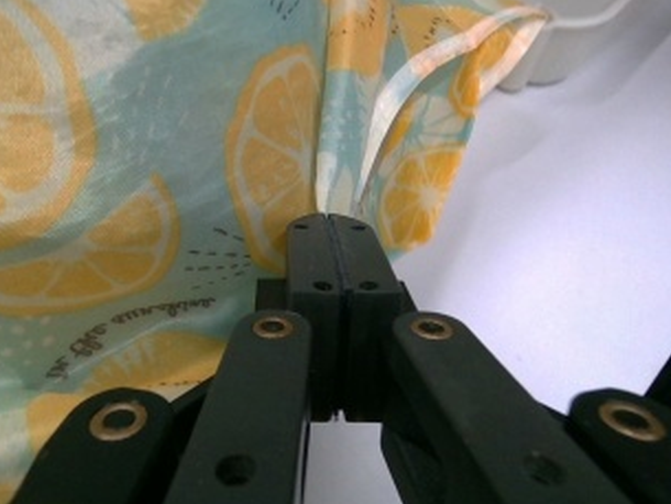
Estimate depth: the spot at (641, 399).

65mm

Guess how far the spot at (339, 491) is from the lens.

150mm

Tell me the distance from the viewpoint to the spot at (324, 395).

87mm

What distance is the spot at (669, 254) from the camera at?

203mm

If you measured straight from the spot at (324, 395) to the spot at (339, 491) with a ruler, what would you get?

81mm

